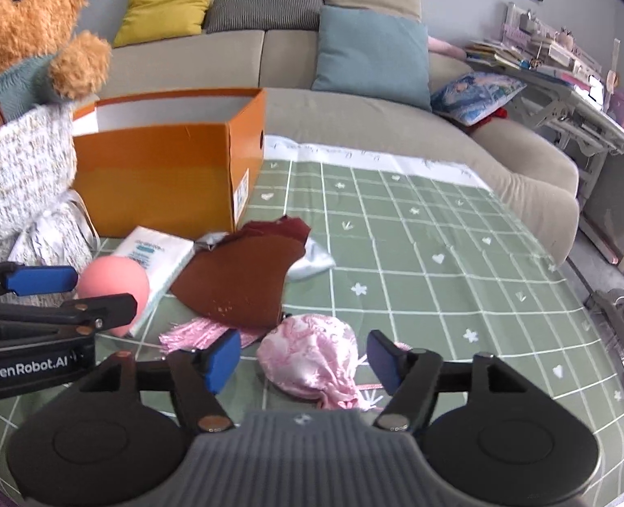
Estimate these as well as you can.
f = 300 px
Tell me how far it is between the spot at [290, 0] and the spot at [337, 213]. I need it in millimeters.
Answer: 1182 mm
The spot at [315, 367] or the spot at [417, 32]: which one is farther away from the camera?
Answer: the spot at [417, 32]
What's the depth of the spot at [337, 213] in this frame, in millimeters?
Answer: 347 mm
